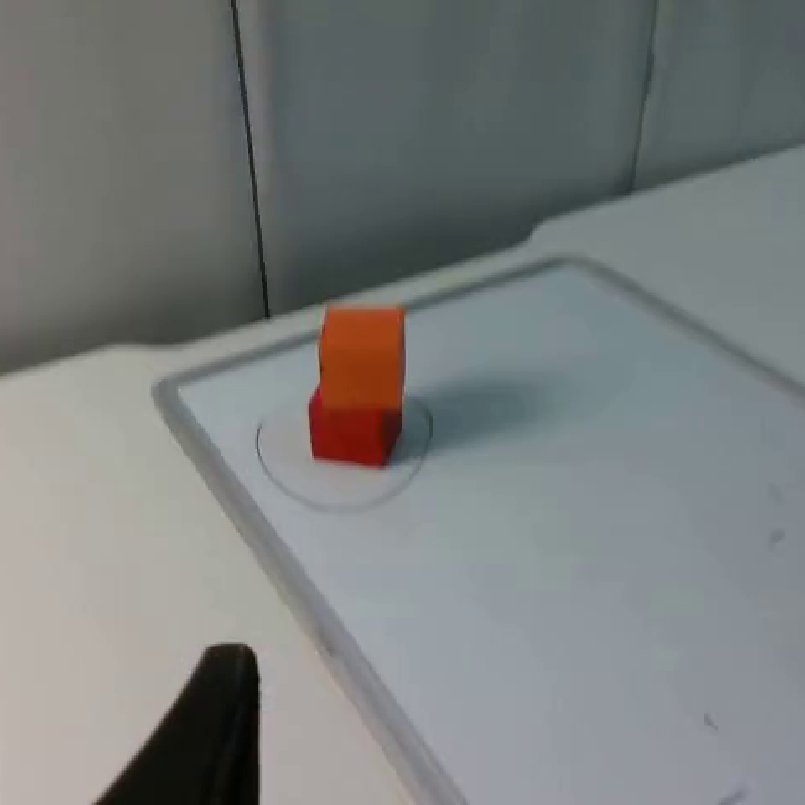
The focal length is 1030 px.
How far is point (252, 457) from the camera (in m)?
0.70
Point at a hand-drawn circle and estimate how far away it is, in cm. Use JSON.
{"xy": [322, 485], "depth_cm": 66.7}
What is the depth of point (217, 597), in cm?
59.8
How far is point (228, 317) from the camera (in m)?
0.93
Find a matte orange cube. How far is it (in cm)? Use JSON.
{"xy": [363, 339], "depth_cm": 62.1}
